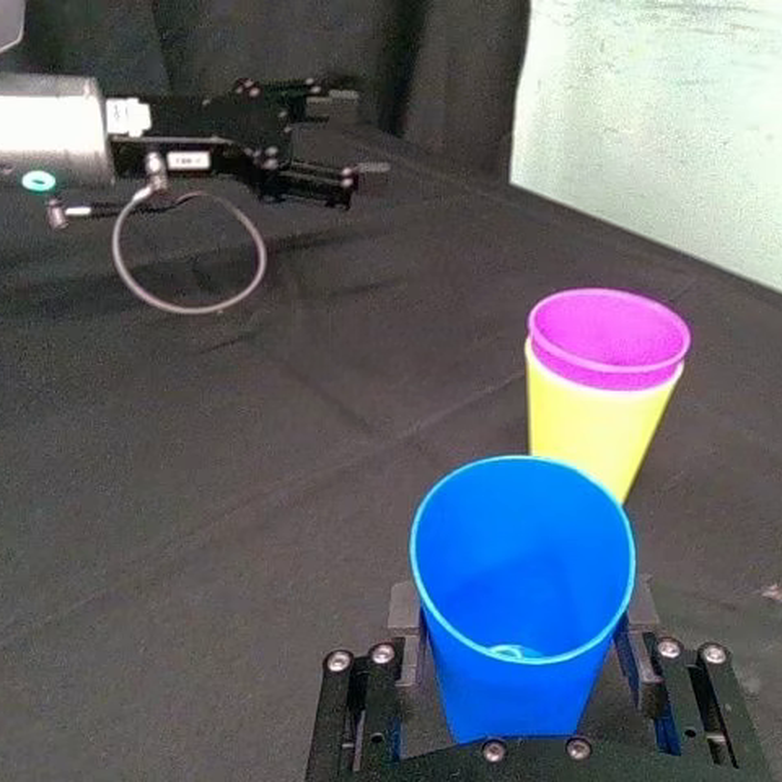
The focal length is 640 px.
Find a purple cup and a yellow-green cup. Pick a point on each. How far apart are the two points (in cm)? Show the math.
Purple cup: at (610, 339), depth ≈ 28.9 cm
Yellow-green cup: at (595, 435), depth ≈ 25.6 cm
Difference across the image ≈ 4.3 cm
Depth difference = 28.9 - 25.6 = 3.3 cm
Total distance = √(difference across the image² + depth difference²) = √(4.3² + 3.3²) = 5.4 cm
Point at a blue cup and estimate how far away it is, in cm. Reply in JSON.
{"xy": [522, 595], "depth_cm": 20.2}
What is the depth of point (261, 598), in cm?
25.7
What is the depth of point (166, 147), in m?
0.345
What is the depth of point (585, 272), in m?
0.514
